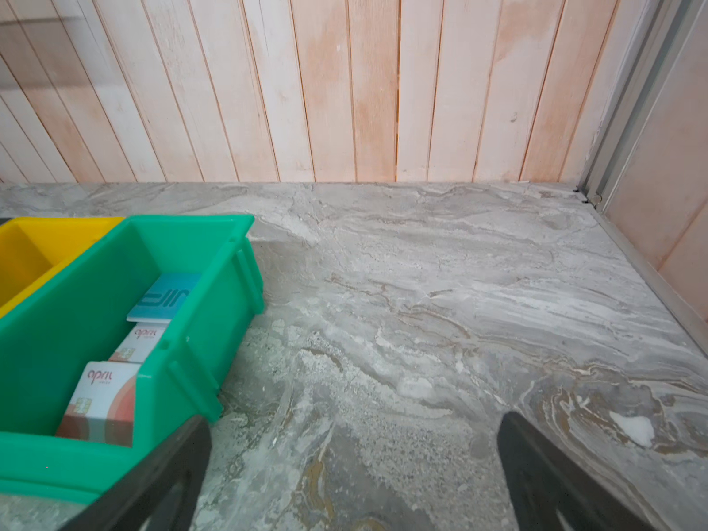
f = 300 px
Work out how far the spot at pixel (54, 438) is from the camera's viewpoint. (Unit: mm) Leave out the unit.
=> 157
Which of the two, the spot at pixel (621, 254) or the spot at pixel (638, 148), is further from the camera?
=> spot at pixel (638, 148)
Report the depth value at the spot at pixel (240, 251). (Unit: mm) Leave out the unit.
=> 224
